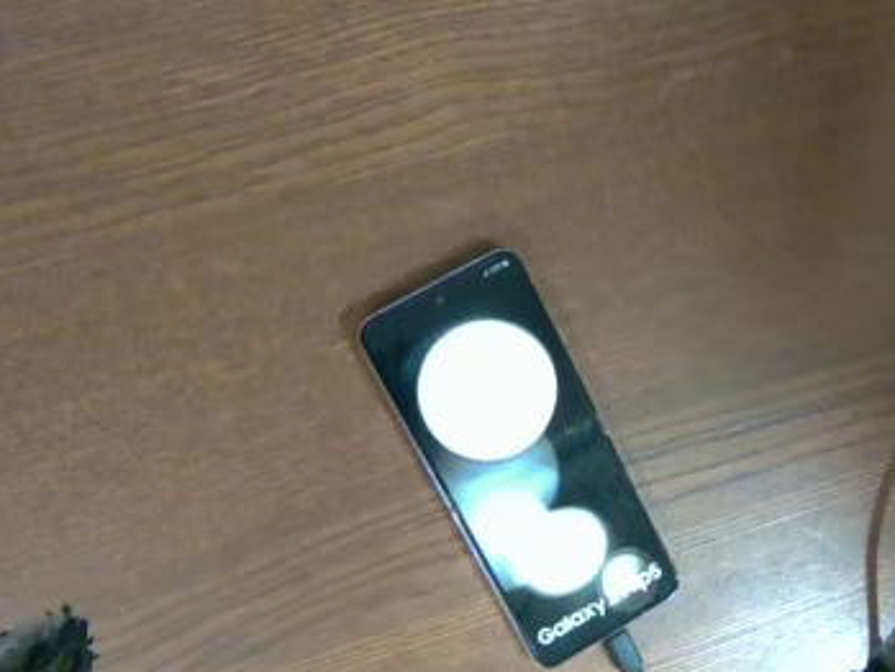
Give me the width of the phone @ 465,350, please. Answer in cm. 7.0 centimeters
If I'm looking through this camera, how far away is the phone @ 465,350? Answer in cm. 32.8 centimeters
Please, the length of the phone @ 465,350? Answer in cm. 16.3 centimeters
